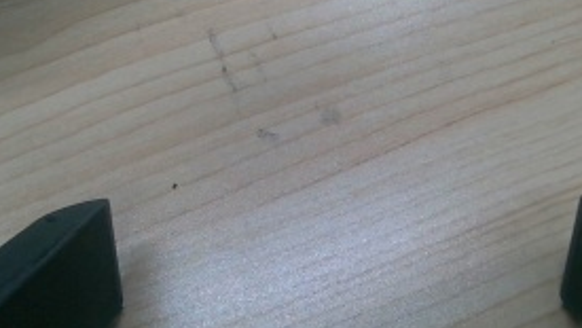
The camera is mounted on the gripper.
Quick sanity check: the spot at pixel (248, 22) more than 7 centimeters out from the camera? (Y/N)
Y
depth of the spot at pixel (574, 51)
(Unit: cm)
About 13.2 centimeters from the camera.
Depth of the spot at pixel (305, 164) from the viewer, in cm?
Somewhere near 11.7 centimeters.
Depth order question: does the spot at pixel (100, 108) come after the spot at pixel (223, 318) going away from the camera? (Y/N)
Y
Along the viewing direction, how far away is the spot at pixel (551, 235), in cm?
Its depth is about 10.7 centimeters.
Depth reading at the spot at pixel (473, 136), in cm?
It's 12.0 centimeters away.
